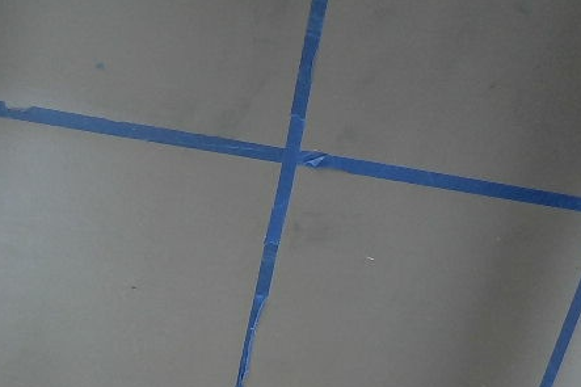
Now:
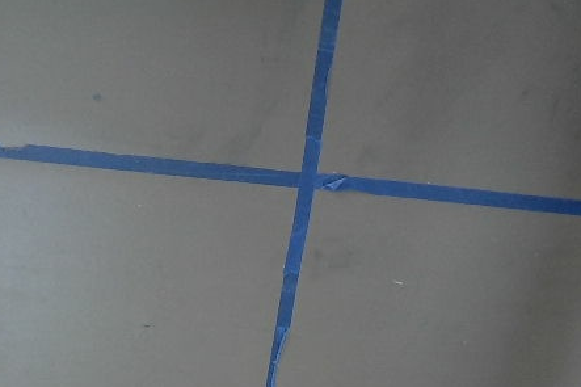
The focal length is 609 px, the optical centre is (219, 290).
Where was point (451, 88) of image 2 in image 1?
[426, 78]
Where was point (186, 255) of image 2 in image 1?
[175, 220]
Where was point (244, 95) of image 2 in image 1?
[236, 72]
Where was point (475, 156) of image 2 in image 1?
[445, 143]
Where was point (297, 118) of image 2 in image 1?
[283, 97]
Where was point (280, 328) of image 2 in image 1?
[258, 296]
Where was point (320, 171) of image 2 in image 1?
[303, 148]
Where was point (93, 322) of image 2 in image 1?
[83, 280]
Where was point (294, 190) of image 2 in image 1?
[278, 165]
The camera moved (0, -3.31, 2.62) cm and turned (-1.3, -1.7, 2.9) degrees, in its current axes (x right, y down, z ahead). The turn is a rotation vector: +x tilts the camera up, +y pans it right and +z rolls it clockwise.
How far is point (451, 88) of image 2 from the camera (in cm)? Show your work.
Same point in image 1: (426, 78)
Lens distortion: small
Corrected for the turn = (426, 78) rotated by (1.3, 1.7, -2.9) degrees = (437, 49)
Disparity in y = 49 − 88 = -39 px
Pixels from centre = 49 − 290 = -241 px
Depth = (focal length × move down − pixels from centre × move ahead) ÷ disparity = (609 × (-3.31) − (-241) × 2.62) ÷ (-39) = (-2015.79 − (-631.42)) ÷ (-39) = -1384.37 ÷ (-39) = 35.5 cm
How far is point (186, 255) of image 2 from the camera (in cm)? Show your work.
Same point in image 1: (175, 220)
Lens distortion: small
Corrected for the turn = (175, 220) rotated by (1.3, 1.7, -2.9) degrees = (189, 208)
Disparity in y = 208 − 255 = -47 px
Pixels from centre = 208 − 290 = -82 px
Depth = (focal length × move down − pixels from centre × move ahead) ÷ disparity = (609 × (-3.31) − (-82) × 2.62) ÷ (-47) = (-2015.79 − (-214.84)) ÷ (-47) = -1800.95 ÷ (-47) = 38.3 cm
